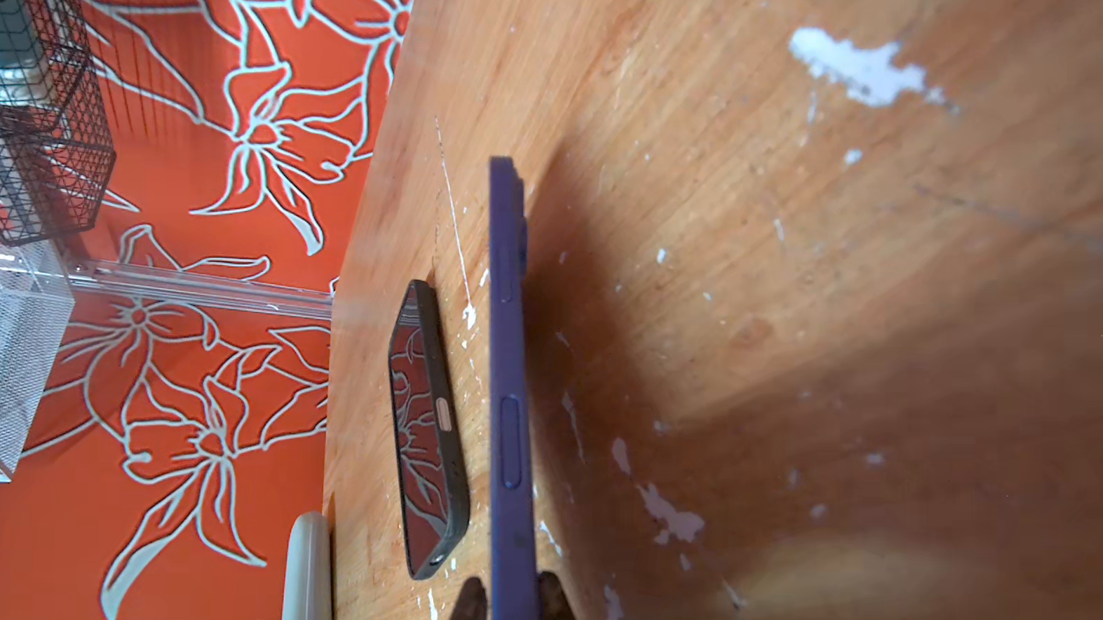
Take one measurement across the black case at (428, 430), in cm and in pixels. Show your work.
Physical span ≈ 15.0 cm
Edge pixels: (415, 280), (441, 566)
Span in the image = √((441 - 415)² + (566 - 280)²) = 287 px
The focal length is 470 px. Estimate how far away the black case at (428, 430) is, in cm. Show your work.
Depth = focal length × physical span / span in the image = 470 × 15.0 / 287 = 24.6 cm
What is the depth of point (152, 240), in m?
0.708
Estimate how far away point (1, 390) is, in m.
0.593
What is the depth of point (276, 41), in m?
0.501
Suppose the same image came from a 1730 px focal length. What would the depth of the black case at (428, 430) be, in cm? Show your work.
Depth = focal length × physical span / span in the image = 1730 × 15.0 / 287 = 90.4 cm
